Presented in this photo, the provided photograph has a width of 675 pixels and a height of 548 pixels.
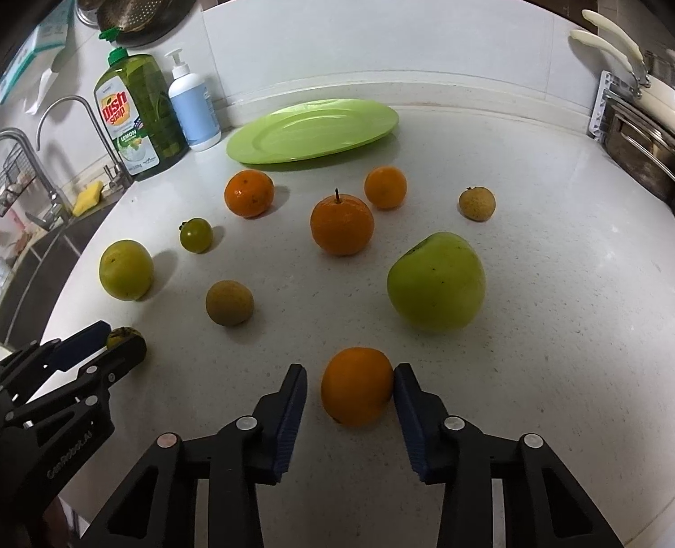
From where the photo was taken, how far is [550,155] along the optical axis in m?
0.271

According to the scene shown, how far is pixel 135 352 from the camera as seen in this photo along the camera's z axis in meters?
0.135

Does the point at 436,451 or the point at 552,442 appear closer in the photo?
the point at 436,451

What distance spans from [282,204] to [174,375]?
0.538 ft

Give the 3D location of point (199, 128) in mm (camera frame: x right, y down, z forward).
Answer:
(-216, -231, 349)

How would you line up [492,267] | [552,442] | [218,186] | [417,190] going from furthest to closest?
[218,186], [417,190], [492,267], [552,442]

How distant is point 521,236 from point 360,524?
0.217 m

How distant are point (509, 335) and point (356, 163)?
214mm

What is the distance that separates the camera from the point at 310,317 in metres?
0.158

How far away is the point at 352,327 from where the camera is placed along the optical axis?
0.493ft

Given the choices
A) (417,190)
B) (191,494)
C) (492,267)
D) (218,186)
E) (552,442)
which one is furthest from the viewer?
(218,186)

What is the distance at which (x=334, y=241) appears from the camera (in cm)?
16.8

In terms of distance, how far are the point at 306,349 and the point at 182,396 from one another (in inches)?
3.28

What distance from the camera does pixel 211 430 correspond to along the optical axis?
0.120 m

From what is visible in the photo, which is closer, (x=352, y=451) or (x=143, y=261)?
(x=352, y=451)

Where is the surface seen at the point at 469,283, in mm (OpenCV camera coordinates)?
(58, 4, 111)

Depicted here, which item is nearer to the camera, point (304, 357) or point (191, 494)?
point (191, 494)

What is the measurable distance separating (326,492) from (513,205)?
0.827 feet

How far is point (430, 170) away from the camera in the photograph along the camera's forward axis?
248mm

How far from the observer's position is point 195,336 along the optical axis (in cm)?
16.0

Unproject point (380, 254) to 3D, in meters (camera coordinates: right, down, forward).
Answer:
(0.028, -0.013, 0.182)

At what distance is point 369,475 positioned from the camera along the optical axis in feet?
0.326

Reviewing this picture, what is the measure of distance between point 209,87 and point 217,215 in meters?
0.327
